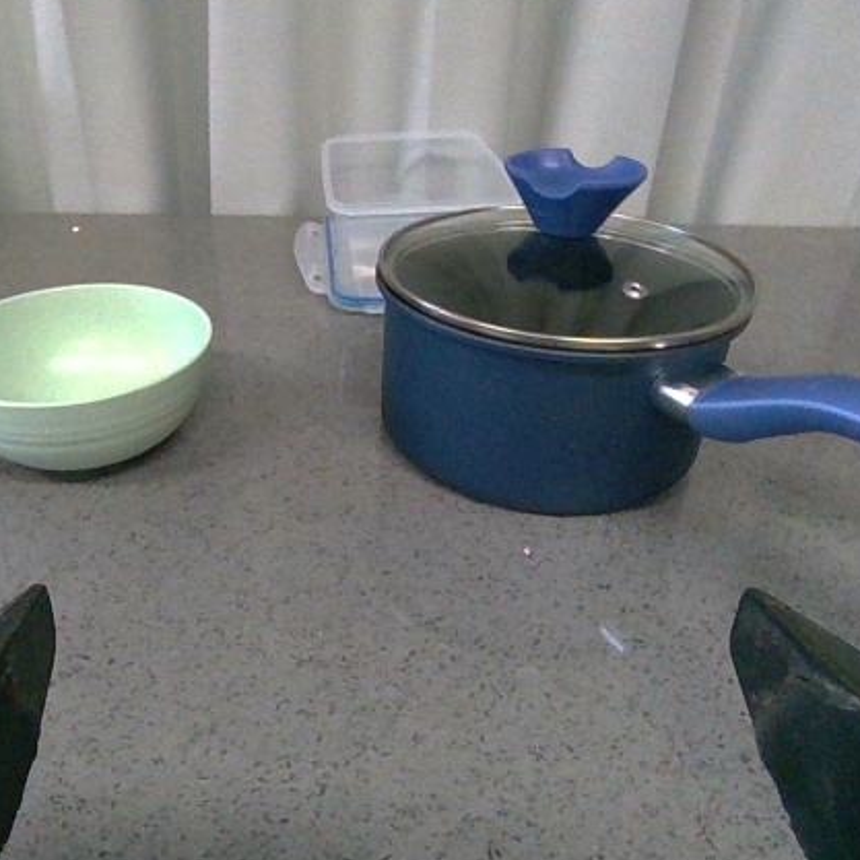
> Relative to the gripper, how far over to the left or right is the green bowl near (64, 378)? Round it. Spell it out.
left six inches
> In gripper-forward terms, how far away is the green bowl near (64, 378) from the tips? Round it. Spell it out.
thirteen inches
